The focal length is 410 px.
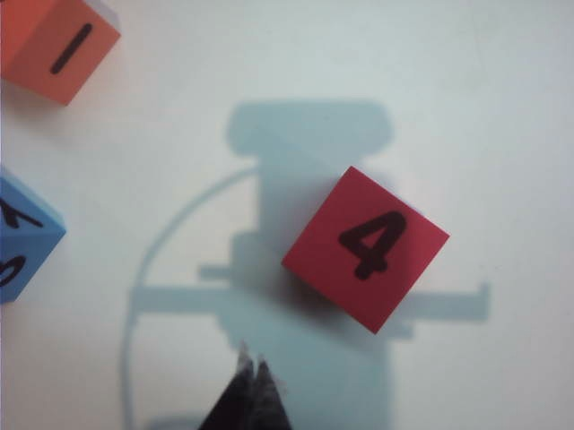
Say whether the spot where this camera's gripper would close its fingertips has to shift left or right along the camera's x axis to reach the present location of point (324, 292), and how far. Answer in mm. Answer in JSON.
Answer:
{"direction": "right", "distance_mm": 22}

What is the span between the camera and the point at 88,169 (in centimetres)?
22.9

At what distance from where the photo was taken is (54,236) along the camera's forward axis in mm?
220

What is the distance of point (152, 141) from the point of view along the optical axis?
22.6 cm

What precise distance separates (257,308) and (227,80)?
12.6 cm

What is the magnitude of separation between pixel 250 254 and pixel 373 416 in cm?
10.8

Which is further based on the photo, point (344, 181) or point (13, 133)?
point (13, 133)

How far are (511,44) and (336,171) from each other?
0.112 meters

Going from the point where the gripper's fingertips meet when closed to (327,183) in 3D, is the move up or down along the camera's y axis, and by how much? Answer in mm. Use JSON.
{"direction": "up", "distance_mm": 54}

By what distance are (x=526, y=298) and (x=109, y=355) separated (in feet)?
0.740

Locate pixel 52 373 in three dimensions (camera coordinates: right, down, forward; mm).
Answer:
(-134, 90, 229)

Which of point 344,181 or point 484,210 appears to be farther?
point 484,210

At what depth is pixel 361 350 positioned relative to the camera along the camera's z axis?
0.218 m

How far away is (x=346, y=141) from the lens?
219mm

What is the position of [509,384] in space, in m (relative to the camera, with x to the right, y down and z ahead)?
(0.113, 0.089, 0.213)

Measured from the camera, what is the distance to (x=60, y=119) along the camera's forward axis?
23.0 centimetres

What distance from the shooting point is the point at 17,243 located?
0.636ft

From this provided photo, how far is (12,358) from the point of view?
0.231 metres

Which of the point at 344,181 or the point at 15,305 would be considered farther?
the point at 15,305

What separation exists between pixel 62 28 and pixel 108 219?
0.318 feet

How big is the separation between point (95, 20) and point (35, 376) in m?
0.196

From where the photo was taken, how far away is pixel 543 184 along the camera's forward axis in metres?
0.212

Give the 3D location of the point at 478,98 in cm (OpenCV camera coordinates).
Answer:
(9.7, -6.0, 21.5)

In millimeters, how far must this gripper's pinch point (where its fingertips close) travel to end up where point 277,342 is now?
129

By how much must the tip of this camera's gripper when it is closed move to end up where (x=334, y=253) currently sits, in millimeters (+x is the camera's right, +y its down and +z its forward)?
(26, -21, 74)
